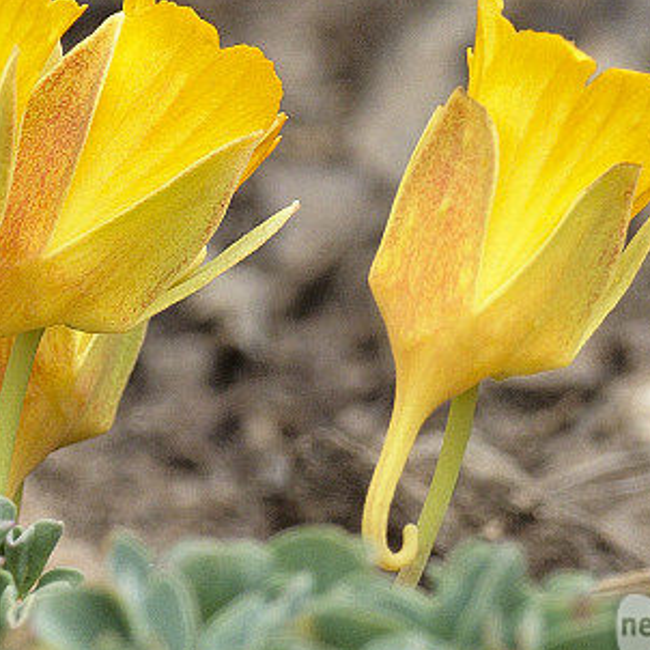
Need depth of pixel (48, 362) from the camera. It's roughly 17.0 centimetres from the lens.
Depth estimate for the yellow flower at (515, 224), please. It's about 15.8 centimetres away.
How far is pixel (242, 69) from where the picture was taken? Estimated at 15.5 centimetres.
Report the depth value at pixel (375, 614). Approximately 12.8 centimetres.
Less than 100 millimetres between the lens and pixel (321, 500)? no
